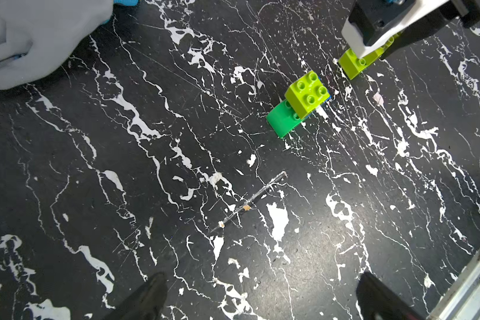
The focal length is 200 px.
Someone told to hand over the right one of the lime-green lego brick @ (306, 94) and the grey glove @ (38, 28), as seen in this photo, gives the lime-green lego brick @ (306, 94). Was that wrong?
No
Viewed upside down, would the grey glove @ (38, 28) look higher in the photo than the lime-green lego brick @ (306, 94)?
No
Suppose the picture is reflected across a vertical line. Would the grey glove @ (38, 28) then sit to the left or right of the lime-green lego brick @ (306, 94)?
Right
